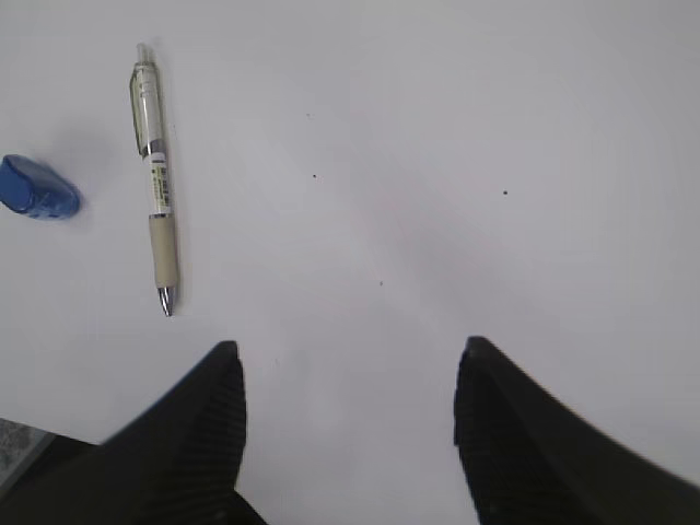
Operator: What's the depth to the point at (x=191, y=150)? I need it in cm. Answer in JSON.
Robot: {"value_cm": 30.1}
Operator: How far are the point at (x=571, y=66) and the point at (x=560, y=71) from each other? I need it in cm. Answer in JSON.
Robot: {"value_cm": 0.6}
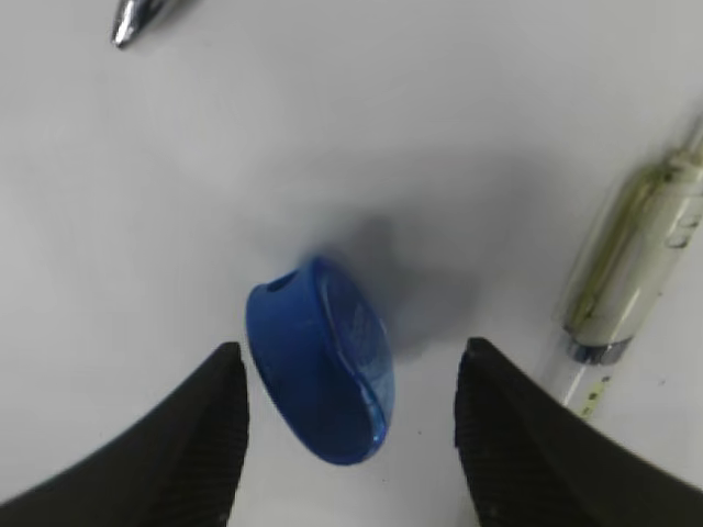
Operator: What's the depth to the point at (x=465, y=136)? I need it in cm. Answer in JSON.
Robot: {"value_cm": 12.0}
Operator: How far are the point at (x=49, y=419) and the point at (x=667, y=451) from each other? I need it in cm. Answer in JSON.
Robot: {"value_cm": 17.5}
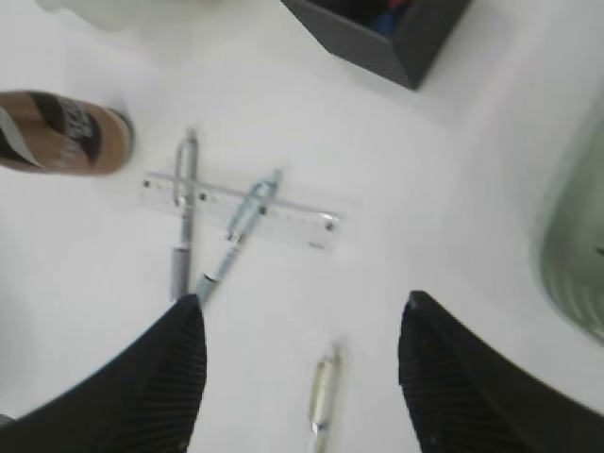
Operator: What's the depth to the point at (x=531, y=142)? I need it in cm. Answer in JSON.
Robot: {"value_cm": 27.8}
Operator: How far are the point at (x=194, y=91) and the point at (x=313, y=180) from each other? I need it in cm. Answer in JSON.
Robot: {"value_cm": 12.0}
